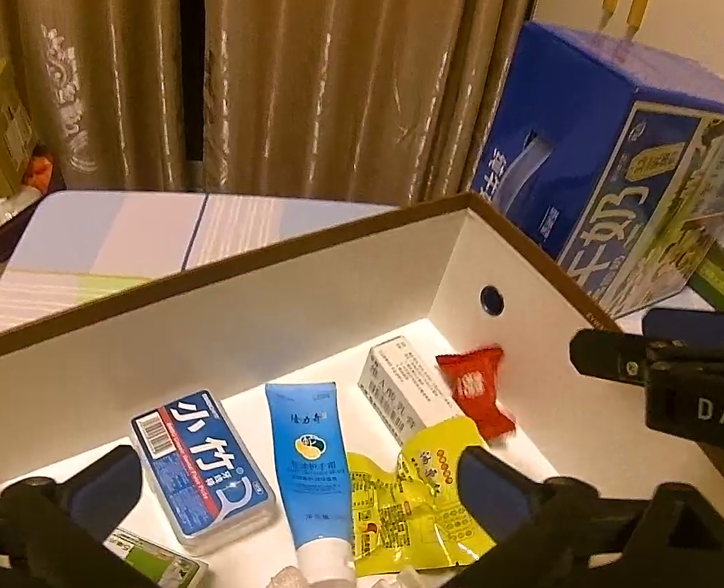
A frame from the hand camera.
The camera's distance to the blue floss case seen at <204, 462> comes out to 25 cm.
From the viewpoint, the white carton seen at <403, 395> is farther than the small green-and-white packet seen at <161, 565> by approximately 8 cm.
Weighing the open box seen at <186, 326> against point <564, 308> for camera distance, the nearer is the open box seen at <186, 326>.
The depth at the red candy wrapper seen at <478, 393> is 33 cm.
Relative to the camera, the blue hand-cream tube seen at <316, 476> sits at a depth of 27 cm.
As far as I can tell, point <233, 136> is 133 cm from the camera.
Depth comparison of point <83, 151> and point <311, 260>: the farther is point <83, 151>.
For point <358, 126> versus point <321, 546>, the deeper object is point <358, 126>.
